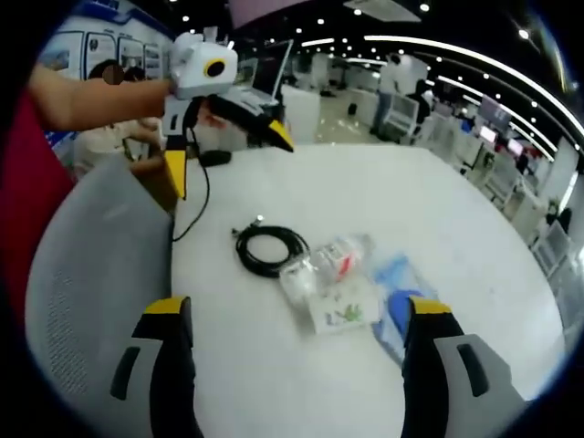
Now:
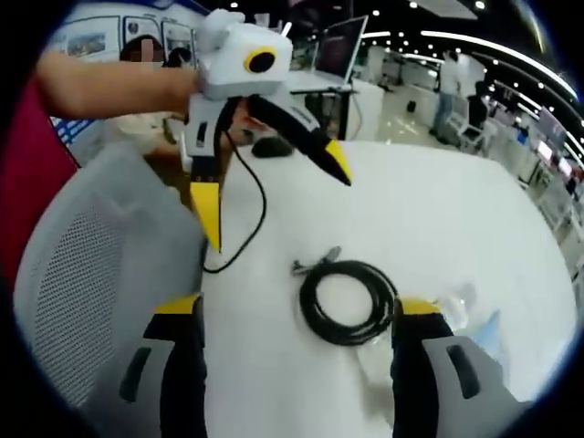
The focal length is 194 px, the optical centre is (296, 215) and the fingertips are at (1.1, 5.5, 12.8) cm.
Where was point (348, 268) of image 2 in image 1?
[268, 230]
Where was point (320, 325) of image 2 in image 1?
[253, 265]
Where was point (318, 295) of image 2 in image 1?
[248, 247]
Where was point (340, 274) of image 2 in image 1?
[263, 234]
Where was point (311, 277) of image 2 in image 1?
[242, 237]
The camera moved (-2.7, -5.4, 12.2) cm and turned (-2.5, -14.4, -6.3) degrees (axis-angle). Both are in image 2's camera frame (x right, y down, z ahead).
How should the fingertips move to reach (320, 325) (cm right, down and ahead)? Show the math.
In image 1: (253, 265)
Lens distortion: too large to triangulate
Depth ~ 17.0 cm
Right of the camera ~ 2.5 cm
Down from the camera ~ 11.0 cm
Offset = (right, down, depth) - fingertips = (2.5, 11.0, 17.0) - (1.1, 5.5, 12.8) = (1.4, 5.5, 4.2) cm
Between the fingers? no
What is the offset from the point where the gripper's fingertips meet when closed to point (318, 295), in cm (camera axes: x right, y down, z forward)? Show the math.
In image 1: (248, 247)
Lens distortion: small
Corrected for the turn = (248, 247) rotated by (2.5, 14.4, 6.3) degrees = (295, 235)
Parallax in y = 235 - 295 = -60 px
Pixels from centre = 235 - 215 = 20 px
Depth = (focal length * move down - pixels from centre * move ahead) / parallax = (194 * (-5.4) - 20 * 12.2) / (-60) = (-1047.6 - 244) / (-60) = -1291.6 / (-60) = 21.5 cm
Right of the camera ~ 2.6 cm
Down from the camera ~ 9.5 cm
Offset = (right, down, depth) - fingertips = (2.6, 9.5, 21.5) - (1.1, 5.5, 12.8) = (1.5, 4.0, 8.7) cm
Between the fingers? no
